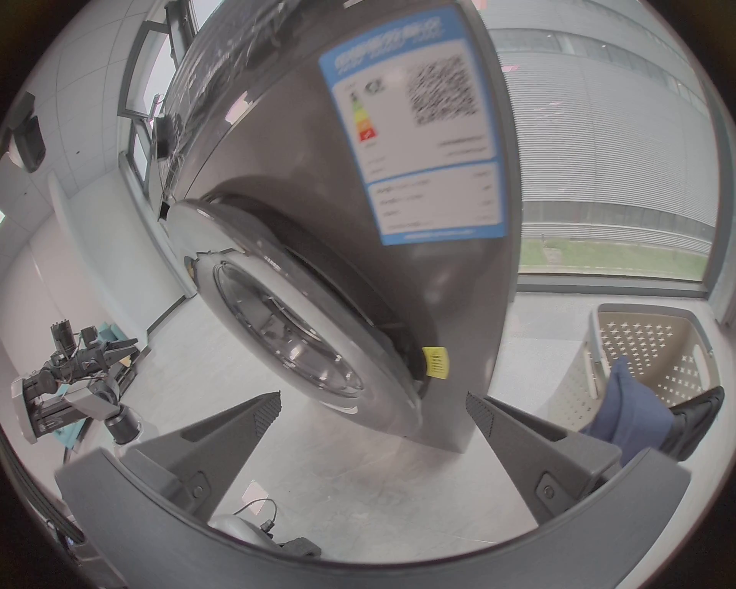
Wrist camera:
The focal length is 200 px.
Input: what depth is the spot at pixel (439,284) at
Reply in plain English.
Output: It's roughly 11.9 centimetres from the lens.
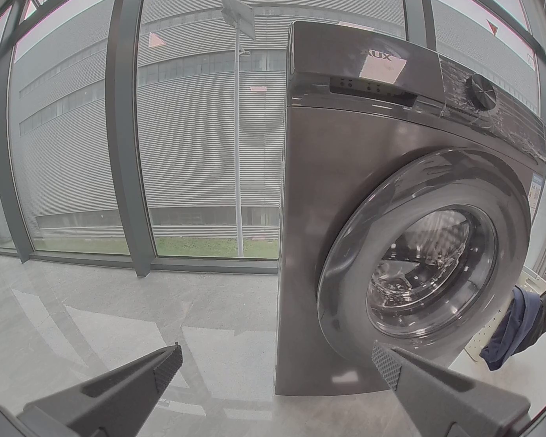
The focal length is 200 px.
Input: what depth is the spot at pixel (88,210) at
Reply in plain English.
Output: It's roughly 106.1 centimetres from the lens.
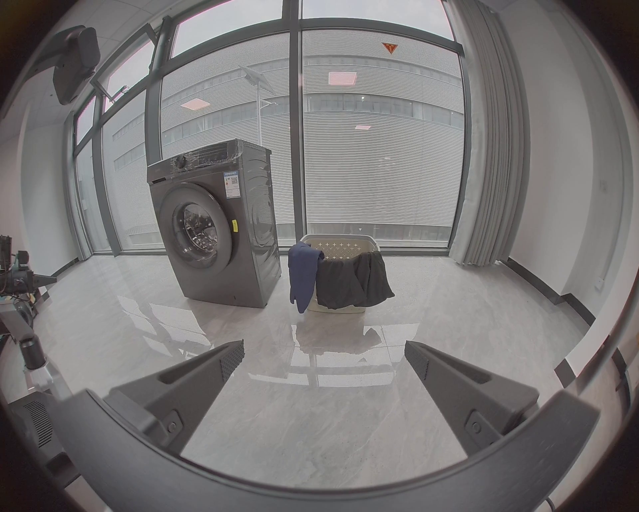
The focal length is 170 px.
Input: what depth is the spot at pixel (300,258) at
Reply in plain English.
Output: It's roughly 71.7 centimetres from the lens.
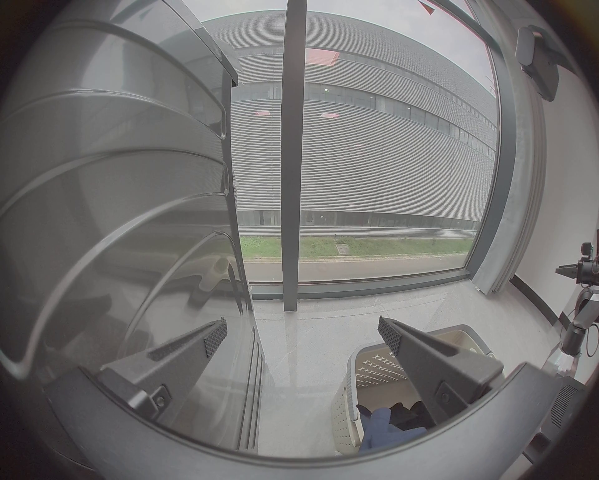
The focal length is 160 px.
Input: what depth is the spot at pixel (264,109) at
Reply in plain English.
Output: It's roughly 50.2 centimetres from the lens.
